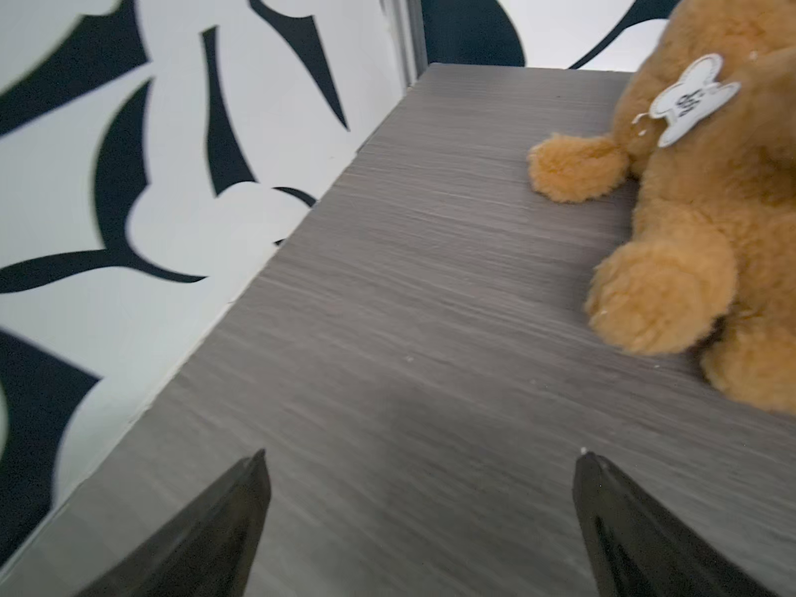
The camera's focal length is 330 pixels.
By how much should the gripper move forward to bring its tips level with the brown teddy bear?
[A] 23.4 cm
[B] 13.0 cm
[C] 7.2 cm
C

Should the hand be moved left or right to match up with the brown teddy bear?
[A] left
[B] right
B

Up or down from the gripper's aim in the wrist cam: how far to the brown teddy bear?
[A] 4.0 cm down
[B] 4.0 cm up
B

